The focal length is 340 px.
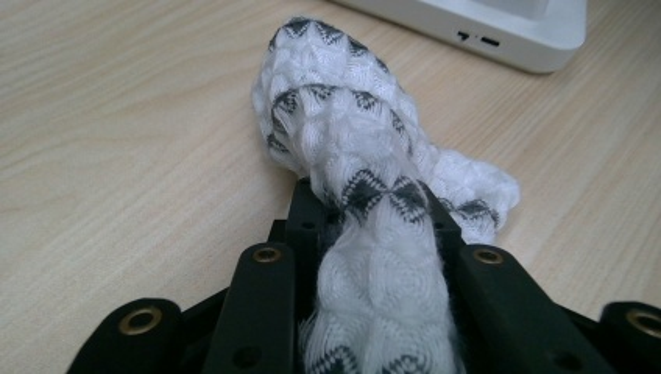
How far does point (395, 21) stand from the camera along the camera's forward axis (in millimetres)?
172

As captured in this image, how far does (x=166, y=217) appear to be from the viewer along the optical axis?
117 millimetres

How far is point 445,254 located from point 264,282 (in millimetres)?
41

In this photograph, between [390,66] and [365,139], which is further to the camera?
[390,66]

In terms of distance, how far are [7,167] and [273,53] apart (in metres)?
0.110

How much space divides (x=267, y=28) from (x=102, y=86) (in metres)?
0.078

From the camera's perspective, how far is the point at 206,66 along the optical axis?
0.151m

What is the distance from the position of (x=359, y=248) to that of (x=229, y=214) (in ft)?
0.222

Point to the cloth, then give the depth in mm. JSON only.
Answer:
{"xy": [335, 109], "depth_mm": 81}

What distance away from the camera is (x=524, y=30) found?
0.515 feet

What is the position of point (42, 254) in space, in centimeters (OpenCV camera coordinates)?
(-9.3, 2.2, 10.8)

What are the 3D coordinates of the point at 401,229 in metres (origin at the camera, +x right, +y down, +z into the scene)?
(0.014, 0.008, 0.066)

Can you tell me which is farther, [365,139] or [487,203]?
[487,203]

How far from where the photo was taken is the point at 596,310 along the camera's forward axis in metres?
0.113

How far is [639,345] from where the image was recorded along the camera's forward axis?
5.6 centimetres

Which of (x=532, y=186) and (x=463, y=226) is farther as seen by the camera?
(x=532, y=186)

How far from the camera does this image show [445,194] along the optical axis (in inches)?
3.96

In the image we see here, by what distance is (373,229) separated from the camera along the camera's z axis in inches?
2.64
